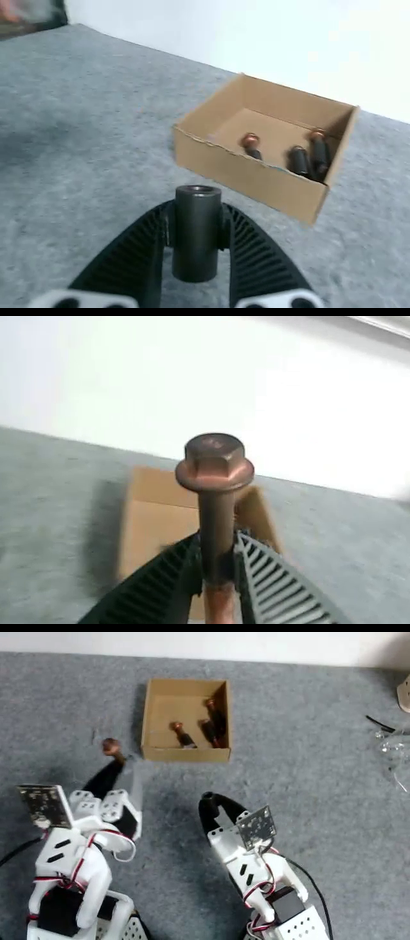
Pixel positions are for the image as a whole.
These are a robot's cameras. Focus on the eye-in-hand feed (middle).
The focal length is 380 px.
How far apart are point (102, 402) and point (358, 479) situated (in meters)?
0.387

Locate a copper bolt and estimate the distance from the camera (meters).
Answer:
(215,514), 0.109 meters

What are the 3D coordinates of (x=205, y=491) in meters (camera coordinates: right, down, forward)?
(0.000, 0.006, 0.102)

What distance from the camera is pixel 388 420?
0.528 meters

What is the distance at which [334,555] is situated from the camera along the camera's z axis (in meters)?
0.468

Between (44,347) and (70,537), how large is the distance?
0.216m

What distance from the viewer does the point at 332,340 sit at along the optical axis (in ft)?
1.516

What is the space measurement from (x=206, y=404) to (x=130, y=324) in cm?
12.6

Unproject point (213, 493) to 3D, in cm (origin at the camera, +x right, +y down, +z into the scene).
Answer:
(0.2, 0.6, 10.2)

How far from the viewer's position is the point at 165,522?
43.2cm

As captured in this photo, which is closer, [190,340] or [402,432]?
[190,340]

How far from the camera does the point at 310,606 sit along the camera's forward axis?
88mm

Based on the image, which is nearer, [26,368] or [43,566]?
[43,566]

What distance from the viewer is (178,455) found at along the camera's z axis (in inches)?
20.95

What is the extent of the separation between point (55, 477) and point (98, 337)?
0.164 m

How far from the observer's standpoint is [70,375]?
0.463m

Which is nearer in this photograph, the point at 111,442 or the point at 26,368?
the point at 26,368

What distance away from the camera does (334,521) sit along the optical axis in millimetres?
532
